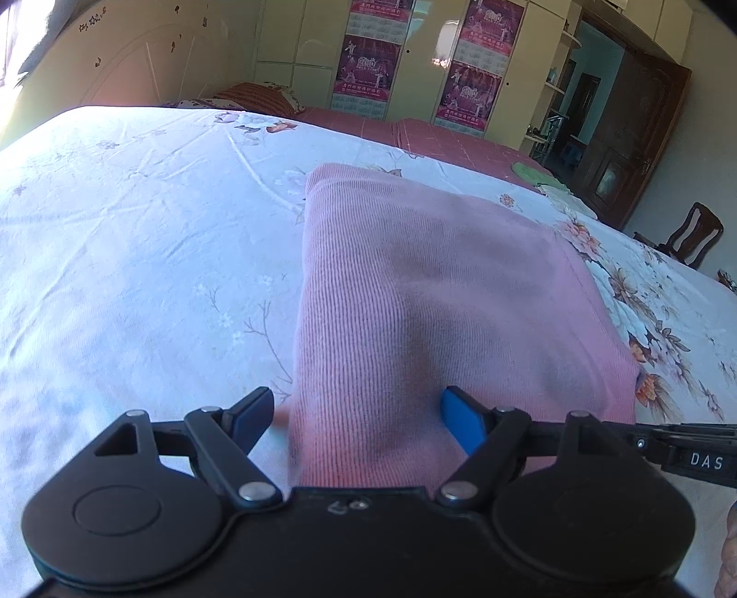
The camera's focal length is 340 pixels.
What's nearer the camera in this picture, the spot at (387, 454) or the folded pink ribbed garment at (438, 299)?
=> The spot at (387, 454) is nearer.
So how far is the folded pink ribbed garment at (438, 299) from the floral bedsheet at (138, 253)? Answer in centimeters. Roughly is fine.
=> Looks like 21 cm.
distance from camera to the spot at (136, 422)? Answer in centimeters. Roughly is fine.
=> Roughly 8 cm from the viewpoint.
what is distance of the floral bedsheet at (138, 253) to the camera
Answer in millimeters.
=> 214 mm from the camera.
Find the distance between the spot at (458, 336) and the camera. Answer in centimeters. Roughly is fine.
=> Looks like 17 cm.
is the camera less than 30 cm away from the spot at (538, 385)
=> yes
